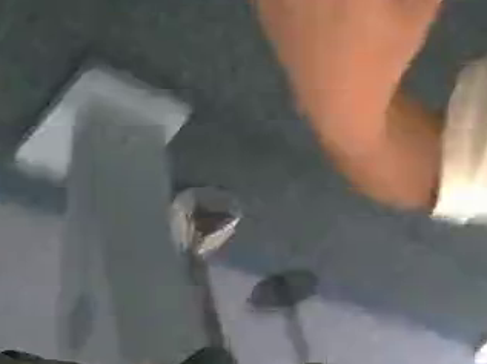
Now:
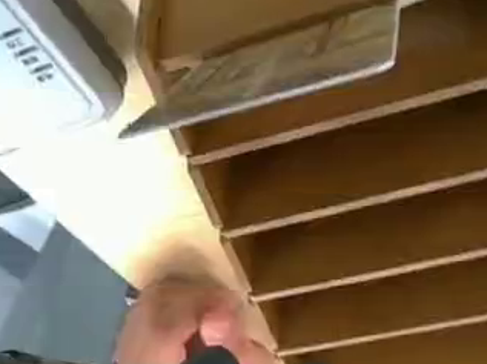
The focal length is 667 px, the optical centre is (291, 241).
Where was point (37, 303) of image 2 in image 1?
[87, 201]
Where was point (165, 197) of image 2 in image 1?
out of view
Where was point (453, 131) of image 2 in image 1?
out of view
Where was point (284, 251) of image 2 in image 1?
out of view
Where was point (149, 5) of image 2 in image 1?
out of view
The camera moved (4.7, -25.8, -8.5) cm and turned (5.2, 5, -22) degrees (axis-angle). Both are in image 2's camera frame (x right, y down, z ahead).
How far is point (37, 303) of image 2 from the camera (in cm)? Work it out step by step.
Same point in image 1: (87, 201)
Lens distortion: small
Without the rotation = (87, 201) rotated by (-5.2, -5, 22) degrees = (44, 173)
Disparity in y = 173 - 303 = -130 px
Pixels from centre = 173 - 241 = -68 px
Depth = (focal length * move down - pixels from centre * move ahead) / disparity = (667 * (-25.8) - (-68) * (-8.5)) / (-130) = (-17208.6 - 578) / (-130) = -17786.6 / (-130) = 136.8 cm
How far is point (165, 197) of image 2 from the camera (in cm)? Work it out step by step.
Same point in image 1: out of view, so can't triangulate
Estimated depth ≈ 34.4 cm
